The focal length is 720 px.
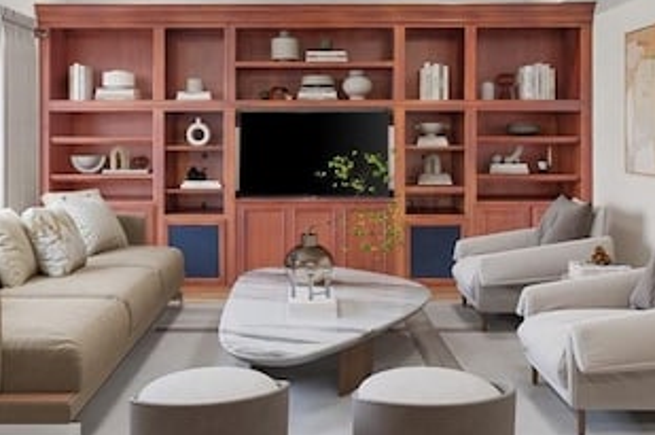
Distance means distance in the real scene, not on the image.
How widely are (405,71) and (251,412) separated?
4524 mm

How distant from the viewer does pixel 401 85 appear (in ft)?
20.0

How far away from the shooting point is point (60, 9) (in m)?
5.80

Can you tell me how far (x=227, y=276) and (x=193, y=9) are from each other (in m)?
2.29

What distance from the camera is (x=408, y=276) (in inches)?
244

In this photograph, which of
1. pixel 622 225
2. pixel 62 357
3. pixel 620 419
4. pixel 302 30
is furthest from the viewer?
pixel 302 30

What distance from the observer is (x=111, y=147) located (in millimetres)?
6423

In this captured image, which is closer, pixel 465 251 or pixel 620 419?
pixel 620 419

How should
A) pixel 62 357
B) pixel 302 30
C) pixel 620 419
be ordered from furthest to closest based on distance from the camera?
pixel 302 30, pixel 620 419, pixel 62 357

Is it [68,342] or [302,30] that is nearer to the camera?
[68,342]

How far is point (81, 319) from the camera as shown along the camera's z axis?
3.26m

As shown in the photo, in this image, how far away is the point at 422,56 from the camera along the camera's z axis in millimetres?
6493

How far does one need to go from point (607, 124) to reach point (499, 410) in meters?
4.04

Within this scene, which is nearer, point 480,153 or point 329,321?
point 329,321

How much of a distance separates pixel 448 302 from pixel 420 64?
86.1 inches

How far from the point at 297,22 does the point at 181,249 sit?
218 centimetres

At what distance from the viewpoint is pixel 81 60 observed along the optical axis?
6373mm

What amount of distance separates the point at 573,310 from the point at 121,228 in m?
3.31

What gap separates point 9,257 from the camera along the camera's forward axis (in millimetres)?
4004

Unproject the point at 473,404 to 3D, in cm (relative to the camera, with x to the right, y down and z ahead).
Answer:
(44, 56, 227)

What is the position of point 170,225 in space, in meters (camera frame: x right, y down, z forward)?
(-1.35, 0.06, 6.14)

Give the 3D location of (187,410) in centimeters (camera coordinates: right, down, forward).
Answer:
(-43, 58, 223)

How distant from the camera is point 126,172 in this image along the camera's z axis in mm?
6165
